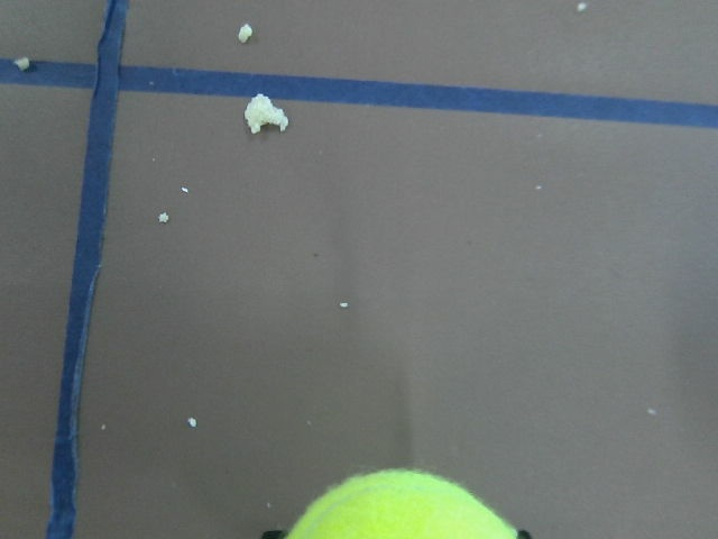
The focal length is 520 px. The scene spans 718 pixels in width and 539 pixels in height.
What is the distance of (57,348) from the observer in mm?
207

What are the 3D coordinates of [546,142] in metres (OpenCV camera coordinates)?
(0.079, -0.055, 0.220)

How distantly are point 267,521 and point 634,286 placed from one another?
17.7 centimetres

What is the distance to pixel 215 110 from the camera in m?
0.216

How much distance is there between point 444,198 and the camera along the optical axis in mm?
217

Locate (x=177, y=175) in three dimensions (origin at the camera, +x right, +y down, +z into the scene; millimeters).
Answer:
(-74, -40, 213)

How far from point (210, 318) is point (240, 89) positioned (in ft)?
0.311

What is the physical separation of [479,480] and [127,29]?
9.15 inches

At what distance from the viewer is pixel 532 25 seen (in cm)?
22.3

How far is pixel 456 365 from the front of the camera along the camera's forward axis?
0.694ft

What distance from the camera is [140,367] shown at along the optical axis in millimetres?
207

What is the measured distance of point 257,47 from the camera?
21.7 centimetres

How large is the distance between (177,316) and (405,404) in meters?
0.098

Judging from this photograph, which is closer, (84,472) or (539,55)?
(84,472)

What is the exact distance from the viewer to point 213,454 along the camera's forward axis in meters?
0.206

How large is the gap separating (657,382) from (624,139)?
0.103 metres

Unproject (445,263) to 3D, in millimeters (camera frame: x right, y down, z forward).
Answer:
(36, -4, 215)

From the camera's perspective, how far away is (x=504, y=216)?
21.7cm

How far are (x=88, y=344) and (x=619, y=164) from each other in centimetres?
23.0
